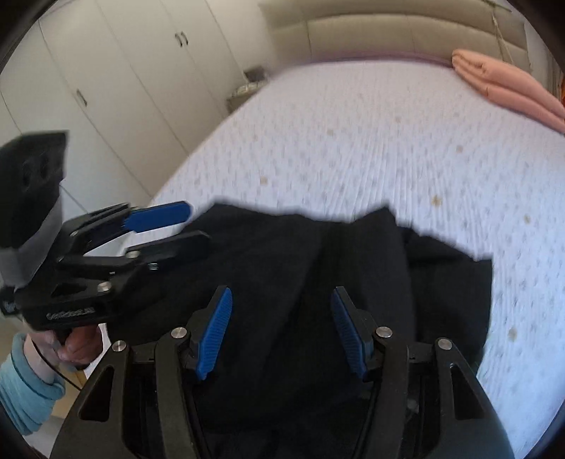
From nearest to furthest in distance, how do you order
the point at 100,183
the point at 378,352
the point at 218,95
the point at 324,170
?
the point at 378,352
the point at 324,170
the point at 100,183
the point at 218,95

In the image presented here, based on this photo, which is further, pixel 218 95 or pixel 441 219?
pixel 218 95

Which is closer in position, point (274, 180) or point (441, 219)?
point (441, 219)

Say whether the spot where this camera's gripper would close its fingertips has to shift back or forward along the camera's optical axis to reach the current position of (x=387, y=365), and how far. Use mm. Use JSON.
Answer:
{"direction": "back", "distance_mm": 74}

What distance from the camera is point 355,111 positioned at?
56.3 centimetres

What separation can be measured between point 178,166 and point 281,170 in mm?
1099

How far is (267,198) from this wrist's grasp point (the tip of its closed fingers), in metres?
0.338

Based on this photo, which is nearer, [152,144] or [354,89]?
[354,89]

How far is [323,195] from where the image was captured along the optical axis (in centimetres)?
40.4

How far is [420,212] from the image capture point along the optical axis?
314mm

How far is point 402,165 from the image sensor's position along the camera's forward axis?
384 mm

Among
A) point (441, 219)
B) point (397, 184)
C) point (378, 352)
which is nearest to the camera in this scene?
point (378, 352)

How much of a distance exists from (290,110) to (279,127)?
130 millimetres

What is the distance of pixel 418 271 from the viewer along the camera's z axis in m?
0.216

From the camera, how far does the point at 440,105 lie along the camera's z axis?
0.481 meters

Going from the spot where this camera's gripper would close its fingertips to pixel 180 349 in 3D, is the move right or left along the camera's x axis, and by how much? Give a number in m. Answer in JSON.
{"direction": "left", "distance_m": 0.038}

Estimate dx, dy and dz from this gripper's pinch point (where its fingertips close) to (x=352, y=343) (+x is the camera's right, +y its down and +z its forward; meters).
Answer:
(0.027, 0.006, -0.053)

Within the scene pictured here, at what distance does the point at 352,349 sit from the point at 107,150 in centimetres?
133.6

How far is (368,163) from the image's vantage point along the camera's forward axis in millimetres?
417

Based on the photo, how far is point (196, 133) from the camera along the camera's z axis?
133.8cm

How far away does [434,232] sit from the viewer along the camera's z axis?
28.5cm

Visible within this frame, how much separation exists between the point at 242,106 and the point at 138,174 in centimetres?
72.7

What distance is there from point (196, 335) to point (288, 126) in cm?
65.3

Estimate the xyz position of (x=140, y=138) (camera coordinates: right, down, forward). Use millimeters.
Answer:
(-832, -575, 992)

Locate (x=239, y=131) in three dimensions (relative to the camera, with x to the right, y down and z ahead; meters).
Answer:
(-0.149, -0.368, 0.696)

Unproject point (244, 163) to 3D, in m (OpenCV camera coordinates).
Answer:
(-0.100, -0.193, 0.553)

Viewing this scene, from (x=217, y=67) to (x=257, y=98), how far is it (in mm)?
893
